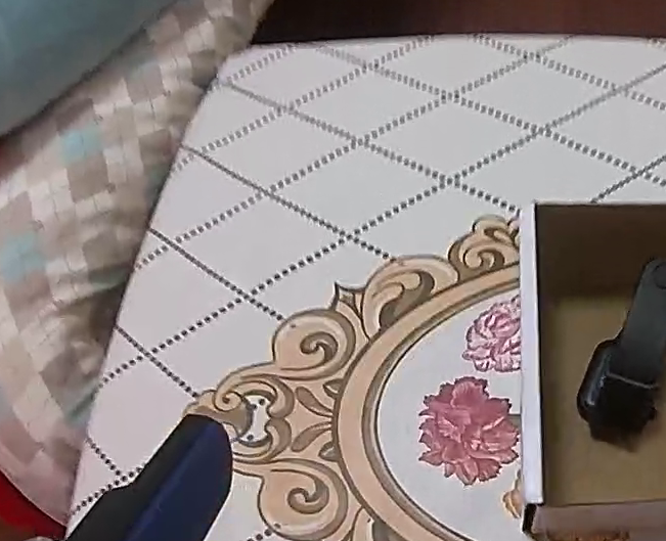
1. Please tell me the depth of the spot at pixel 528,80 as seen from the camera.
~36.0 centimetres
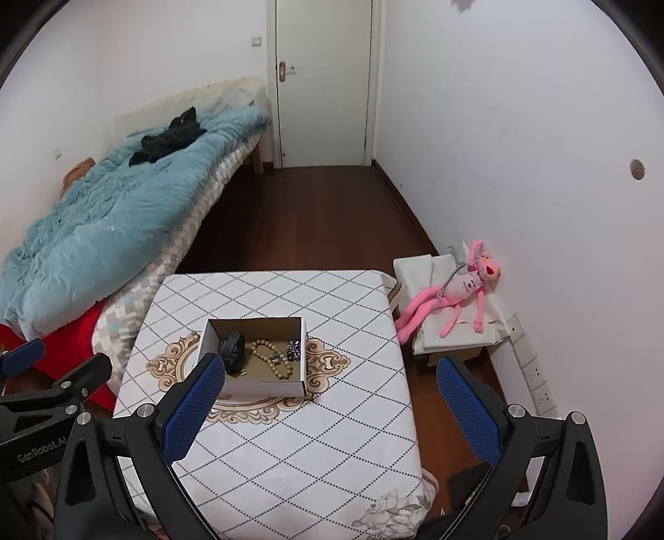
2. Please tell me the depth of the pink plush toy at 452,291 as seen from the camera.
~83.2 centimetres
